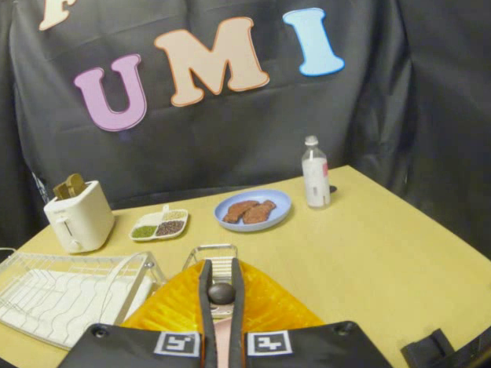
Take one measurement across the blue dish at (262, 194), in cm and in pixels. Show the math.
True span ≈ 19.7 cm
Edge pixels: (215, 216), (291, 205)
Span in pixels = sqrt((291 - 215)^2 + (216 - 205)^2) = 77 px
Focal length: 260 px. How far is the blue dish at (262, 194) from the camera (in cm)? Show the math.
Depth = focal length * true span / span in pixels = 260 * 19.7 / 77 = 66.5 cm
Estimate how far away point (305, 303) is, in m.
0.328
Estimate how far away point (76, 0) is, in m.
0.788
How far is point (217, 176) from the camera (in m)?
0.961
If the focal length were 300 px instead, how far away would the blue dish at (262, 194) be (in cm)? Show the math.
Depth = focal length * true span / span in pixels = 300 * 19.7 / 77 = 76.8 cm
